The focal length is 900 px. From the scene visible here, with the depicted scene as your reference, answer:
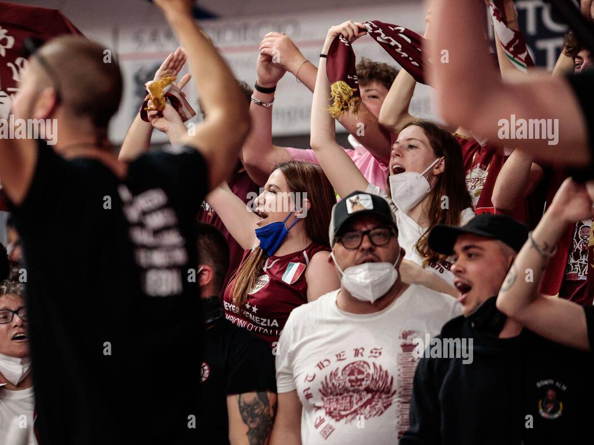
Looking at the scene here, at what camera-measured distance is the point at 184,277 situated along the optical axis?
6.27 feet

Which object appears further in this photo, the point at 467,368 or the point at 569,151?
the point at 467,368

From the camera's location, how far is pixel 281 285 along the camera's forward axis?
151 inches

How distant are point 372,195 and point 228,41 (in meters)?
5.60

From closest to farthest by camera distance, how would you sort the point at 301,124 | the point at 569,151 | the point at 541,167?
the point at 569,151
the point at 541,167
the point at 301,124

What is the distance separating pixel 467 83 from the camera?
1550 millimetres

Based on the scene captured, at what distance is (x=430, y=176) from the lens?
150 inches

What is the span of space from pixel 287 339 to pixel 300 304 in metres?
0.44

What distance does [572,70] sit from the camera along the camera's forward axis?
3.63 m

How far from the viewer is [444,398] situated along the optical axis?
9.65 feet

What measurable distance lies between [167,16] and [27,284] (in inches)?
28.5

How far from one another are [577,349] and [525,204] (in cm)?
117

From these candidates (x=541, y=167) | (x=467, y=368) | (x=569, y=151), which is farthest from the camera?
(x=541, y=167)

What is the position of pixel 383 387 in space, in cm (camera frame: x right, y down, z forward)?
(30, 58, 315)

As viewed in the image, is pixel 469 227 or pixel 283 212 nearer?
pixel 469 227

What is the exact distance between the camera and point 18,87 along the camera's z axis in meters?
4.77

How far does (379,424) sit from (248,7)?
6370 mm

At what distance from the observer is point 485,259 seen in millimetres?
3106

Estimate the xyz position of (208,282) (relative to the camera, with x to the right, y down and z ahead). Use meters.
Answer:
(-0.36, 0.25, 3.70)

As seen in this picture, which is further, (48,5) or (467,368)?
(48,5)

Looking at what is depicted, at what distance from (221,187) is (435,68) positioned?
2.71 m

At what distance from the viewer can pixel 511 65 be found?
3888mm

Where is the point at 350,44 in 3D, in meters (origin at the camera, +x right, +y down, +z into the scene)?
(0.24, -0.81, 4.11)
